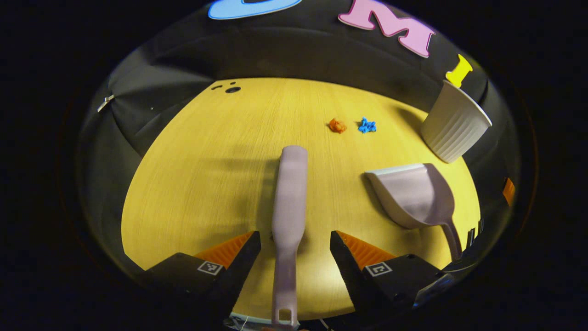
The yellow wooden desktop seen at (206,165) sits 22cm from the camera.
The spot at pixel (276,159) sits 24cm from the camera.
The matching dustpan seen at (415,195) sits 21cm from the camera.
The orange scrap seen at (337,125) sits 29cm from the camera.
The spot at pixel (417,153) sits 30cm from the camera.
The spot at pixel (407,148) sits 30cm from the camera.
